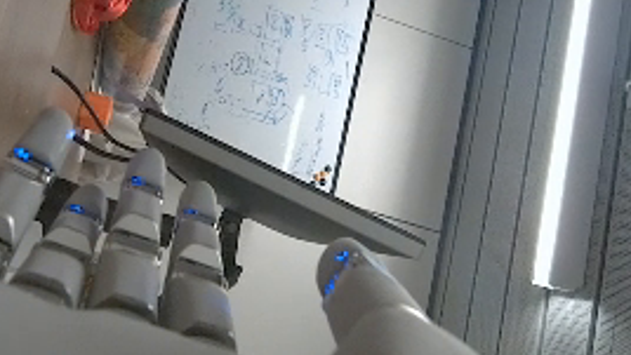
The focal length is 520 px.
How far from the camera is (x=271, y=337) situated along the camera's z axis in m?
2.297

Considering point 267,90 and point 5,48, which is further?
point 267,90

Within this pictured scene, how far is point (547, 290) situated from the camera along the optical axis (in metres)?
1.958

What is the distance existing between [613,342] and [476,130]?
1089 mm

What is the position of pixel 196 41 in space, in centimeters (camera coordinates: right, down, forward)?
(-48.1, -50.1, 202.0)

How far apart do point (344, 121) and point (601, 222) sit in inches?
36.49

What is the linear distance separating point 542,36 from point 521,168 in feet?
1.694

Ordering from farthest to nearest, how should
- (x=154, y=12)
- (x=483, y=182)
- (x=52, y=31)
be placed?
(x=483, y=182) > (x=154, y=12) > (x=52, y=31)

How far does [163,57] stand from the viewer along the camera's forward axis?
1981 millimetres

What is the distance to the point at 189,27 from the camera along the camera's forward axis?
201.5 cm

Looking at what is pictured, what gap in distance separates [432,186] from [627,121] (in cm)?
90.4

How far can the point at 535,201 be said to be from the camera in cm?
212.7

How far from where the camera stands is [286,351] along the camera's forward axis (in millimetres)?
2312

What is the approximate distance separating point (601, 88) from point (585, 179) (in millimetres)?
294

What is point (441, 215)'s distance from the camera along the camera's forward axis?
8.584 ft

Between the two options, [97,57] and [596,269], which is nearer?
[97,57]

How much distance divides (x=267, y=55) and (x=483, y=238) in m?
1.146

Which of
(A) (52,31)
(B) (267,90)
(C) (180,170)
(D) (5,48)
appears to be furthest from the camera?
(B) (267,90)

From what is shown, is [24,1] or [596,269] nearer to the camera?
[24,1]

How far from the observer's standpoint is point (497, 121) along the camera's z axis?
2.448m

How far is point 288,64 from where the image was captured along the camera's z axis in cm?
214.0

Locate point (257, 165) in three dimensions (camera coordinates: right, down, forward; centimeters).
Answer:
(-7.1, -1.3, 60.4)

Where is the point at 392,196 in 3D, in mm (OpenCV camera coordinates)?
(333, 82, 2537)
